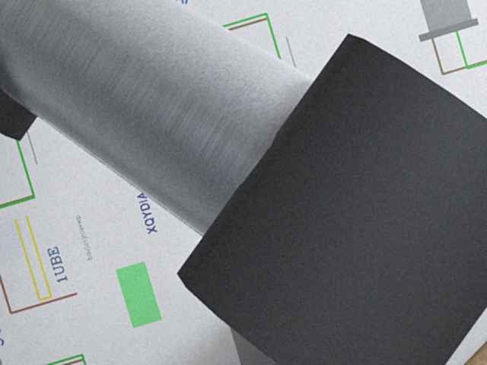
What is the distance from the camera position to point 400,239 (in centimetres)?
54.2

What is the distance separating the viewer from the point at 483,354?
975 mm

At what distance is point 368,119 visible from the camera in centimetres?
54.8

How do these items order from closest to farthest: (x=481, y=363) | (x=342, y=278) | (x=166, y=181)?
(x=342, y=278) → (x=166, y=181) → (x=481, y=363)

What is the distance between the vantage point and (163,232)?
39.10 inches

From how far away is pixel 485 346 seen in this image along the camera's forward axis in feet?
3.208

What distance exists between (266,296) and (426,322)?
0.182ft

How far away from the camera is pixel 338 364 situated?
1.783ft

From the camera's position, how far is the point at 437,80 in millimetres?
989

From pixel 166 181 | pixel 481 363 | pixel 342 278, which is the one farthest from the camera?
pixel 481 363

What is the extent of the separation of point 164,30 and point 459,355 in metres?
0.415

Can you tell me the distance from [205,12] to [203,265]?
0.440 metres

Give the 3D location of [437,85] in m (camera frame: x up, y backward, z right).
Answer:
(0.033, -0.542, 0.065)

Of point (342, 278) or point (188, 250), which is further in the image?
point (188, 250)

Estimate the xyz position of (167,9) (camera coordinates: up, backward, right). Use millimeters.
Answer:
(72, -673, -32)

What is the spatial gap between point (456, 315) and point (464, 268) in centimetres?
1.9

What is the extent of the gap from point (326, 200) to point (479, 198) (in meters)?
0.051

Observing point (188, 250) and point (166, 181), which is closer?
point (166, 181)

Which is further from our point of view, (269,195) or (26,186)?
(26,186)

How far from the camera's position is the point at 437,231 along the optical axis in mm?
542

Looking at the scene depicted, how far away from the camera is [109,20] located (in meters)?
0.672

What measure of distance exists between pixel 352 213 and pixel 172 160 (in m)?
0.102

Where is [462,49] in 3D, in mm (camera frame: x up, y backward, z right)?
(81, -989, 134)
